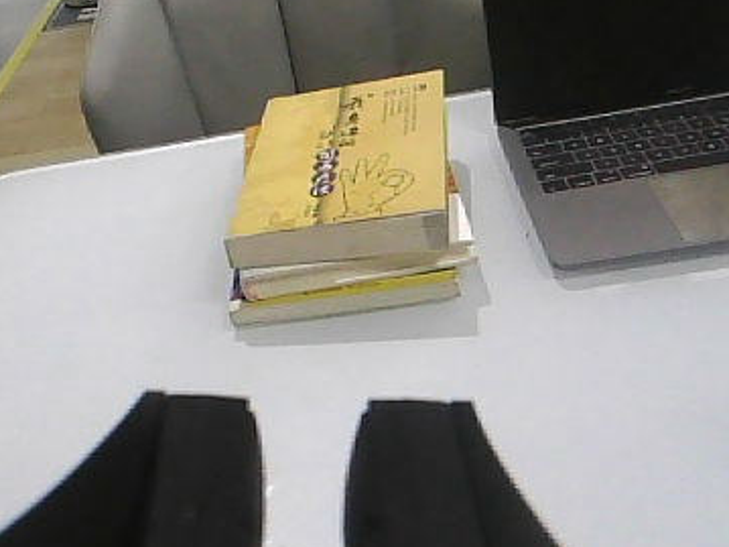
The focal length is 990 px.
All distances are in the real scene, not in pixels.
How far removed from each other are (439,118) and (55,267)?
1.041 feet

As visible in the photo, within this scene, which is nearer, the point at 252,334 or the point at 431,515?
the point at 431,515

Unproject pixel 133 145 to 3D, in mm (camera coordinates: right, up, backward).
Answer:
(-254, 140, -1077)

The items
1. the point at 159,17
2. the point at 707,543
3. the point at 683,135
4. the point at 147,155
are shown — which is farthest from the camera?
the point at 159,17

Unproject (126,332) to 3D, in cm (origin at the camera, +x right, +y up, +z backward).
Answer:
(-16.3, -4.1, -67.9)

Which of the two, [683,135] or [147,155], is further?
[147,155]

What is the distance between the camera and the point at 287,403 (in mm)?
596

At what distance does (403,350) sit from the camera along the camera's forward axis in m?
0.62

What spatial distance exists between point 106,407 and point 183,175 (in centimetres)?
29.3

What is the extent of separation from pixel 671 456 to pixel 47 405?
0.37 m

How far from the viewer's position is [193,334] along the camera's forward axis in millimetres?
666

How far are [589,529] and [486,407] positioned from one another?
0.10 m

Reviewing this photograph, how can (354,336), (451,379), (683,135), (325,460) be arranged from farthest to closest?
(683,135), (354,336), (451,379), (325,460)

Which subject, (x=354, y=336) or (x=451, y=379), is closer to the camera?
(x=451, y=379)

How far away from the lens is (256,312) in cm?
65.9

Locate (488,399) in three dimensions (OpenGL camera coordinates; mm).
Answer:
(70, -71, -575)

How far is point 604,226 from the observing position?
2.241ft

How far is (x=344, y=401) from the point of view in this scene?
59.0 cm

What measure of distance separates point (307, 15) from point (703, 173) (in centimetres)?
58.0

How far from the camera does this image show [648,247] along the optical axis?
2.154ft

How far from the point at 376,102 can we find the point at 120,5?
1.452 feet

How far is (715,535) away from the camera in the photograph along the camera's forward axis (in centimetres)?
47.9

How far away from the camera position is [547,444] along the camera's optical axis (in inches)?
21.28
